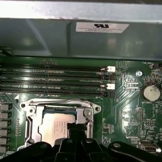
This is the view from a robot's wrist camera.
width of the coin battery at (150, 93) (inches): 1
